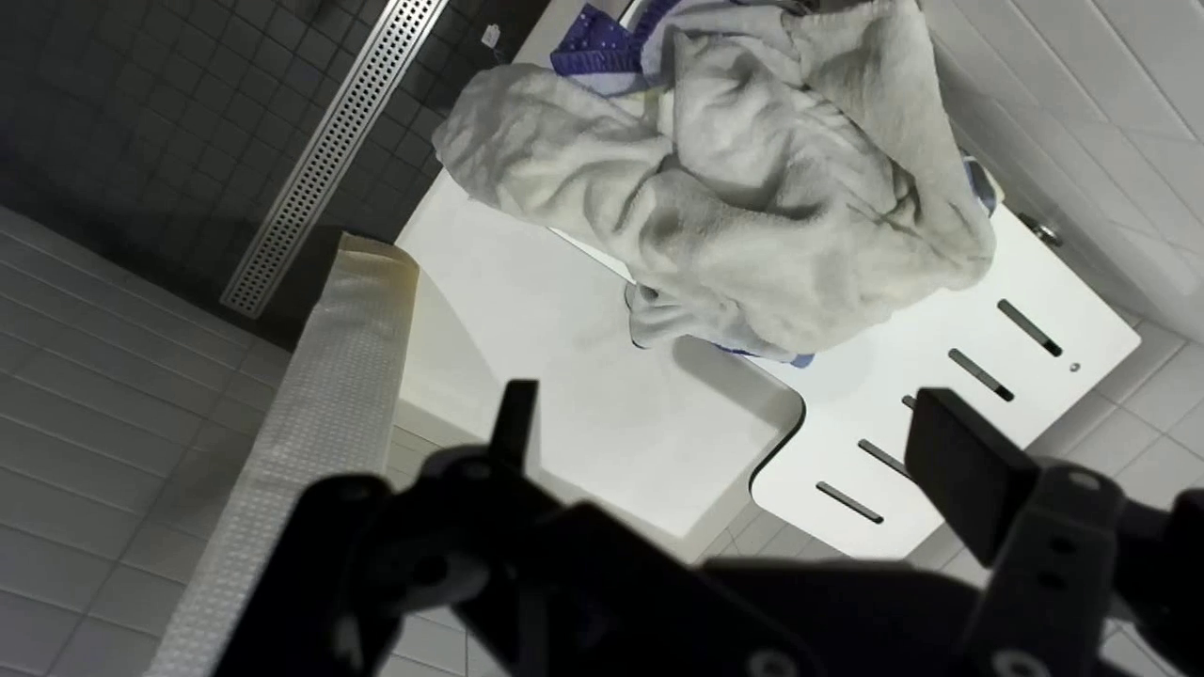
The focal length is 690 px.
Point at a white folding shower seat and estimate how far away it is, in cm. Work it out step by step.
Location: (838, 403)
Edge pixels: (767, 509), (1057, 258)
Apparent size = sqrt((1057 - 767)^2 + (509 - 258)^2) = 384 px
Physical size ≈ 53.8 cm
Depth = focal length * physical size / apparent size = 690 * 53.8 / 384 = 96.7 cm
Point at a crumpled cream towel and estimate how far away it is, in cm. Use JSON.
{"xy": [752, 208], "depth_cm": 63.0}
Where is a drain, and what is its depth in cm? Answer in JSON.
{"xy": [333, 155], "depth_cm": 120.6}
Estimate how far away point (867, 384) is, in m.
0.979
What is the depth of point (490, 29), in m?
1.154
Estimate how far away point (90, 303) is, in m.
1.071
